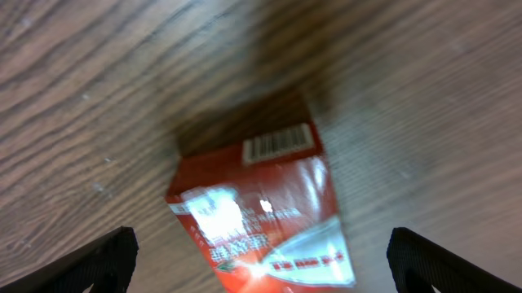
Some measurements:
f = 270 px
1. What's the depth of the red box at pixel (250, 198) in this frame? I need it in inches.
4.1 inches.
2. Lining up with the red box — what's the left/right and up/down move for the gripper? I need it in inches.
Left: 0.1 inches / up: 0.4 inches.
